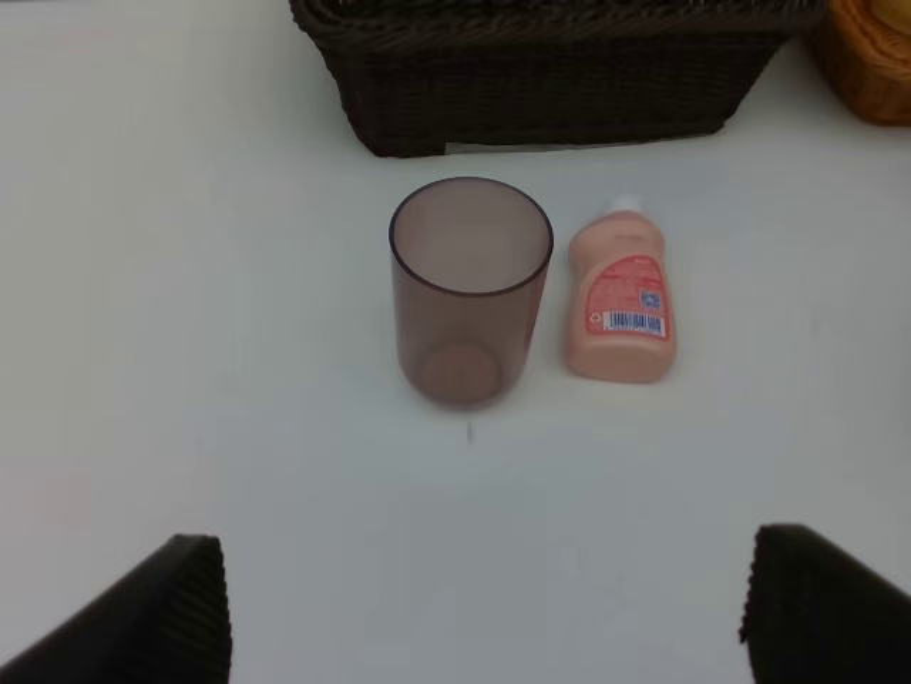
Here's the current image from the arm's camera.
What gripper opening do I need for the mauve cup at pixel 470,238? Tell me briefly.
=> About 6.1 centimeters across.
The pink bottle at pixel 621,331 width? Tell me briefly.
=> It's about 4.6 centimeters across.
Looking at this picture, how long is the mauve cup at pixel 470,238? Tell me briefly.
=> Approximately 10.9 centimeters.
